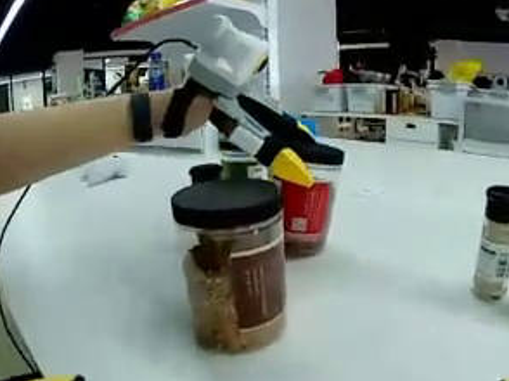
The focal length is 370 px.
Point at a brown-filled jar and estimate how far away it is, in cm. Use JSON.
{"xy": [232, 217], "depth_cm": 23.9}
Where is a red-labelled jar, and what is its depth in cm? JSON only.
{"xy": [305, 206], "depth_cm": 39.8}
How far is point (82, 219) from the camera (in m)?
0.597
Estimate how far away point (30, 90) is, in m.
5.182
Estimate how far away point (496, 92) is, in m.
2.037
